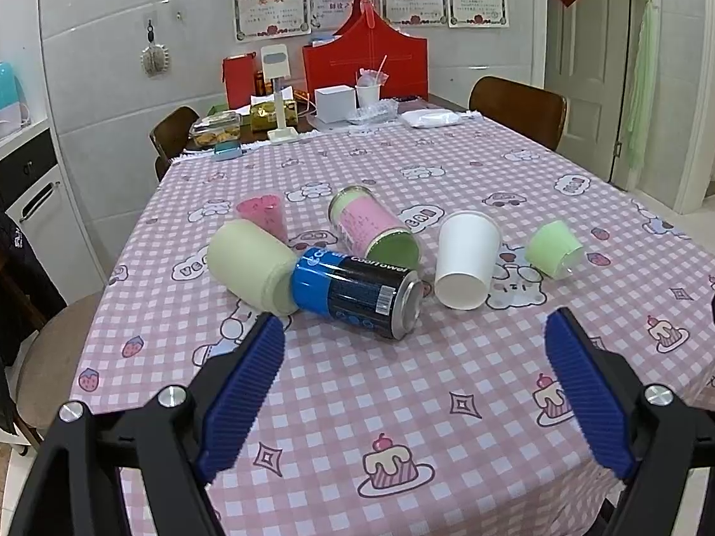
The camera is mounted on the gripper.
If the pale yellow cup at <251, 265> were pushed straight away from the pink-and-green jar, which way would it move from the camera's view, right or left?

left

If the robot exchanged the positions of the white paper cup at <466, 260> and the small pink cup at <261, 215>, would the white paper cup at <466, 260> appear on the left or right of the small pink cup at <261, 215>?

left

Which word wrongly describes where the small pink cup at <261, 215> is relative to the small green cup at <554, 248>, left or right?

right

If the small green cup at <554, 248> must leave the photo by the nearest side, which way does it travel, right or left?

right

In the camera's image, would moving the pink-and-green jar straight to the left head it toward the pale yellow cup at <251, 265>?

yes

